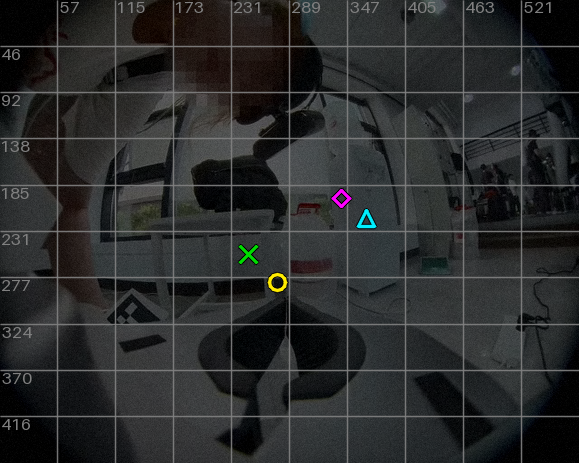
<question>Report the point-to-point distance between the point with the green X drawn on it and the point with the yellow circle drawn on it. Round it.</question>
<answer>about 11 inches</answer>
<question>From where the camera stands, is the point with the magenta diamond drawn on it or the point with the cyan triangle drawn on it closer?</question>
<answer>the point with the cyan triangle drawn on it</answer>
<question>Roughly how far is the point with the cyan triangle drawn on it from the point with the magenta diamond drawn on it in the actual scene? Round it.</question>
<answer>about 8 inches</answer>
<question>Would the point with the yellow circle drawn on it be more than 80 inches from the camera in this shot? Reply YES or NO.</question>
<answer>NO</answer>
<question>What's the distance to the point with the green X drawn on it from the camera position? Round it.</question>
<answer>about 34 inches</answer>
